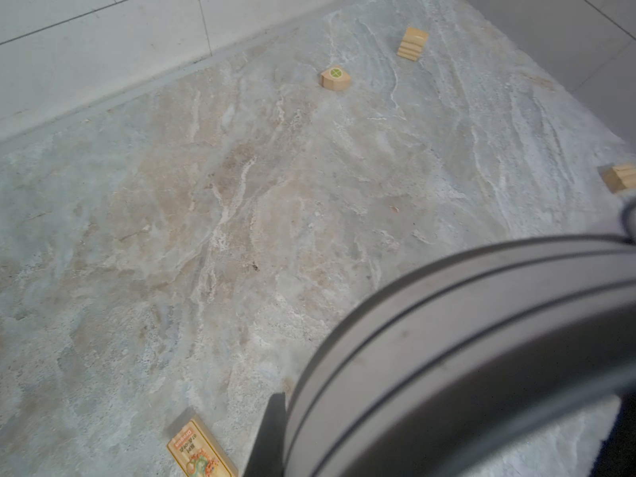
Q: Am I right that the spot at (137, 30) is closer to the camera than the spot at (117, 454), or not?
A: no
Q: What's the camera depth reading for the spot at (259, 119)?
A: about 35.1 centimetres
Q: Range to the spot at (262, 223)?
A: about 30.1 centimetres
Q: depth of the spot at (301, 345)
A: about 26.2 centimetres
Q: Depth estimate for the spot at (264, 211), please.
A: about 30.6 centimetres
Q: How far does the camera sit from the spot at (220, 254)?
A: about 28.0 centimetres
